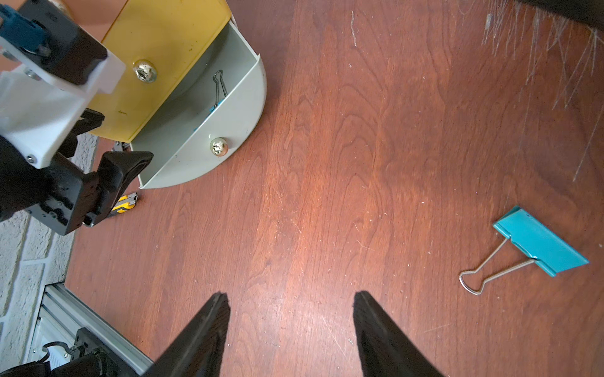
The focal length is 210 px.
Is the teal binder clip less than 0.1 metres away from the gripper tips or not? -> No
